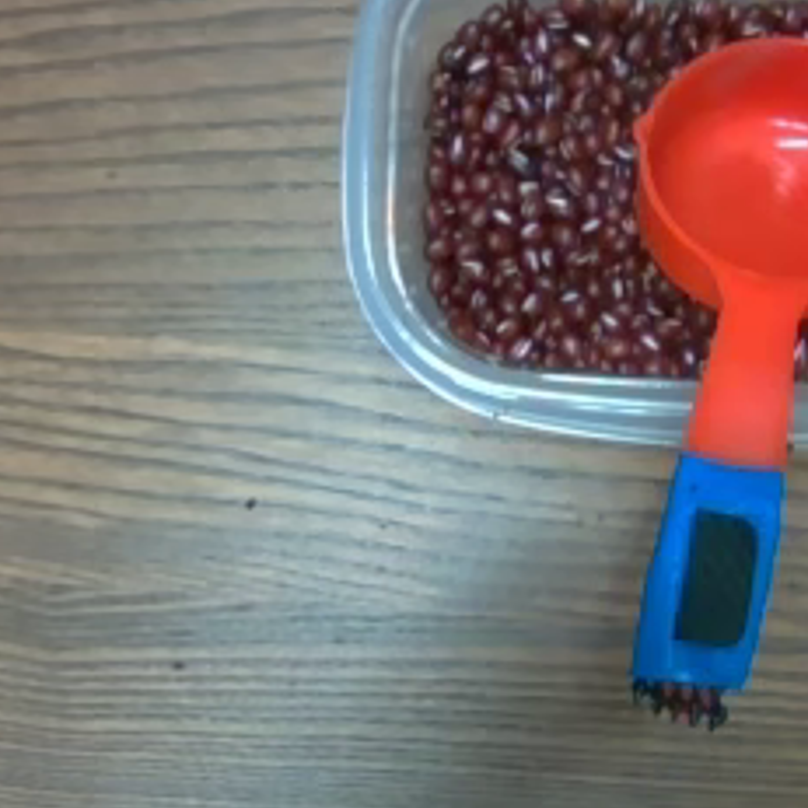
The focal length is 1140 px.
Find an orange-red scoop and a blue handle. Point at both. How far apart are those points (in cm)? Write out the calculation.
Orange-red scoop: pixel (792, 176), depth ≈ 27.0 cm
Blue handle: pixel (704, 589), depth ≈ 22.1 cm
Difference across the image ≈ 10.1 cm
Depth difference = 27.0 - 22.1 = 4.9 cm
Distance = √(difference across the image² + depth difference²) = √(10.1² + 4.9²) = 11.2 cm
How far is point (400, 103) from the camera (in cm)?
24.5
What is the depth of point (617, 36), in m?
0.275
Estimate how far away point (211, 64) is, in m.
0.317
